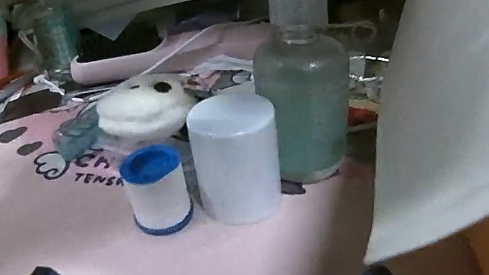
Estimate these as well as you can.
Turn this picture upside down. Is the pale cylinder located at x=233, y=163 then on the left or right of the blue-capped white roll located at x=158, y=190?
left

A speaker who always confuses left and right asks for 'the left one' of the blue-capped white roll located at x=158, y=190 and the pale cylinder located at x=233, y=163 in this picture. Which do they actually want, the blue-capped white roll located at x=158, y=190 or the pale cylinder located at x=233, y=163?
the pale cylinder

